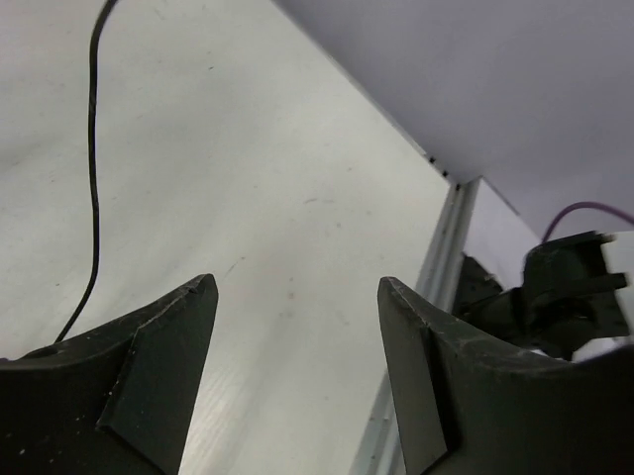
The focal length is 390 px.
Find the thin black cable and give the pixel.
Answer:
(94, 198)

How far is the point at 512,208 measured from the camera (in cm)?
62.9

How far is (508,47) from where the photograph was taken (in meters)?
0.490

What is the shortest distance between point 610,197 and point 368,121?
375 mm

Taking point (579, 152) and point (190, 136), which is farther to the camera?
point (579, 152)

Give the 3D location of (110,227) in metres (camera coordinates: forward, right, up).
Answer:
(0.252, -0.130, 0.009)

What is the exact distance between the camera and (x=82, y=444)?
0.067m

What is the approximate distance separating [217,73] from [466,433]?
1.270ft

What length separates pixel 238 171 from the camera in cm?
33.7

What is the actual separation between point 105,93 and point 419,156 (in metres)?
0.394

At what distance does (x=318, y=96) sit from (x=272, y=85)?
0.065 m

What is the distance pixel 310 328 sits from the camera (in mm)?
305

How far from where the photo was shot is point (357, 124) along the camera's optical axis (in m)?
0.483

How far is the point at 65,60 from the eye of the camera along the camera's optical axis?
288mm

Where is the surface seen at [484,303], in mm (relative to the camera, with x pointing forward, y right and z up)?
(399, 181, -64)

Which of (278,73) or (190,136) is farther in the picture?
(278,73)

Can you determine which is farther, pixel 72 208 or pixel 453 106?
pixel 453 106

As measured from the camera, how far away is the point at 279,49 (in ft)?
1.508
